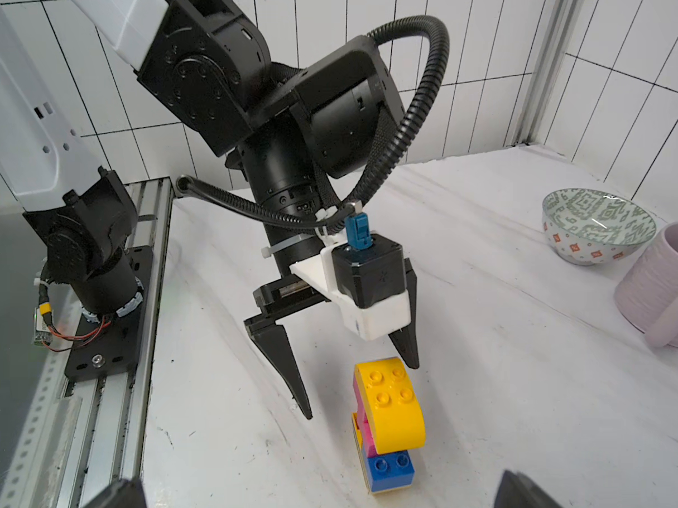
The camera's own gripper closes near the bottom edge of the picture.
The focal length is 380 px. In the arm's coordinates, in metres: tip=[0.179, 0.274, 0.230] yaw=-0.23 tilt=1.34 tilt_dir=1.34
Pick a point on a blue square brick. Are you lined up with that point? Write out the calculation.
Blue square brick: pixel (390, 469)
Where the gripper would land if it went straight down: below the picture
Error right in the picture ≈ 0.056 m
Error up in the picture ≈ 0.092 m
Picture right, in the arm's axes = (cos(yaw), sin(yaw)) = (cos(-0.23), sin(-0.23)) = (0.974, -0.228)
Picture up, in the arm's axes = (-sin(yaw), cos(yaw)) = (0.228, 0.974)
Move = error right × picture right + error up × picture up = 0.056 × (0.974, -0.228) + 0.092 × (0.228, 0.974) = (0.076, 0.077) m
Target = tip + move = (0.179, 0.274) + (0.076, 0.077) = (0.255, 0.351) m
Distance to move = √(0.076² + 0.077²) = 0.108 m
Lined up (within 0.02 m)? 0.108 ≥ 0.02, so no
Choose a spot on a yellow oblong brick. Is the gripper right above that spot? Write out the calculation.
Yellow oblong brick: pixel (390, 409)
Where the gripper would land if it went straight down: below the picture
Error right in the picture ≈ 0.051 m
Error up in the picture ≈ 0.104 m
Picture right, in the arm's axes = (cos(yaw), sin(yaw)) = (cos(-0.23), sin(-0.23)) = (0.974, -0.228)
Picture up, in the arm's axes = (-sin(yaw), cos(yaw)) = (0.228, 0.974)
Move = error right × picture right + error up × picture up = 0.051 × (0.974, -0.228) + 0.104 × (0.228, 0.974) = (0.073, 0.090) m
Target = tip + move = (0.179, 0.274) + (0.073, 0.090) = (0.252, 0.364) m
Distance to move = √(0.073² + 0.090²) = 0.116 m
Lined up (within 0.02 m)? 0.116 ≥ 0.02, so no
